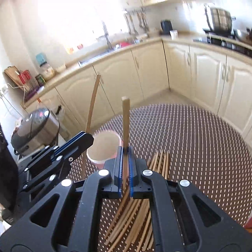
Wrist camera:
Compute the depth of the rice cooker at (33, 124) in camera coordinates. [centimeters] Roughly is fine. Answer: 52 centimeters
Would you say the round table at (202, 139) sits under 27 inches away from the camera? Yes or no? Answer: Yes
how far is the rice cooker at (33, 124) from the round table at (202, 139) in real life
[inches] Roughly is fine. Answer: 31 inches
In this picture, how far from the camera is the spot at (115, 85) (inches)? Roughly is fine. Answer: 50 inches
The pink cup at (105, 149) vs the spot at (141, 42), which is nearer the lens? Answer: The pink cup at (105, 149)
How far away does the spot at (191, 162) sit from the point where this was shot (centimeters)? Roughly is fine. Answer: 27 centimeters
